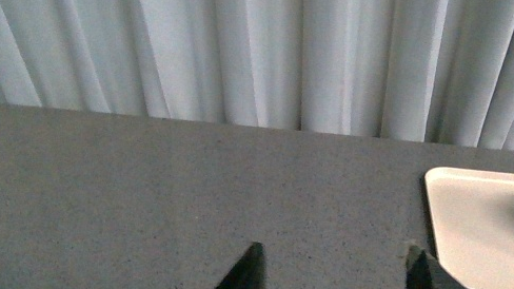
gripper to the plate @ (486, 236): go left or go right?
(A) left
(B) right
(B) right
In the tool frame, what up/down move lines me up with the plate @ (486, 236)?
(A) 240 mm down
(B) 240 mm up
(A) 240 mm down
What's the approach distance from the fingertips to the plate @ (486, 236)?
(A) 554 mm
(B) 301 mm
(B) 301 mm
